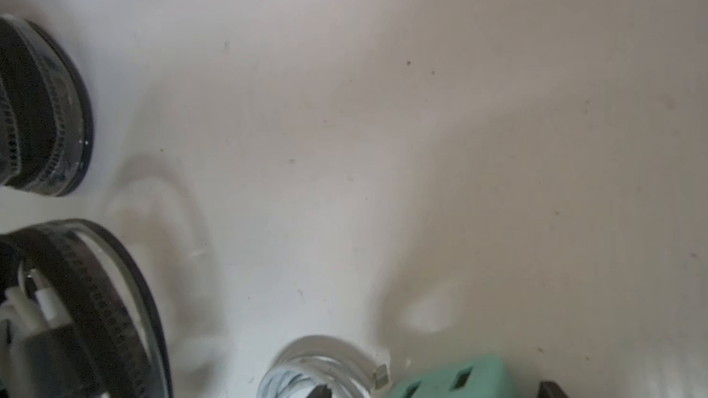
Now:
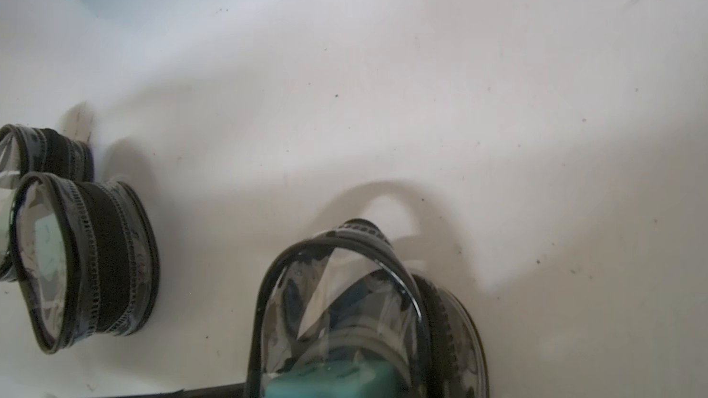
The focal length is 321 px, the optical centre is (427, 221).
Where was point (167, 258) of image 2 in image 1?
[97, 90]
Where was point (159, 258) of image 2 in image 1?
[88, 94]
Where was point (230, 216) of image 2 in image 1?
[161, 1]
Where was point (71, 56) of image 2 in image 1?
out of view
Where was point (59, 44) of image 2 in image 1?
out of view
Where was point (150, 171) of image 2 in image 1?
out of view
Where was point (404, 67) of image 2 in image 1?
out of view
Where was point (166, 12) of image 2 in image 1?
out of view
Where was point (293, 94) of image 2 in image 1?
out of view
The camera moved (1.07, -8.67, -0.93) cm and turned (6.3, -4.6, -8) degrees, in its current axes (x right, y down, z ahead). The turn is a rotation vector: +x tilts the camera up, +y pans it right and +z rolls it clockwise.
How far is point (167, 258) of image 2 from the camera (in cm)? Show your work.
In image 1: (97, 90)
Lens distortion: small, but non-square pixels can throw off triangulation
Estimated depth ≈ 19.3 cm
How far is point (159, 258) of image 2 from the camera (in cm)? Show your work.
In image 1: (88, 94)
Lens distortion: small, but non-square pixels can throw off triangulation
Estimated depth ≈ 19.7 cm
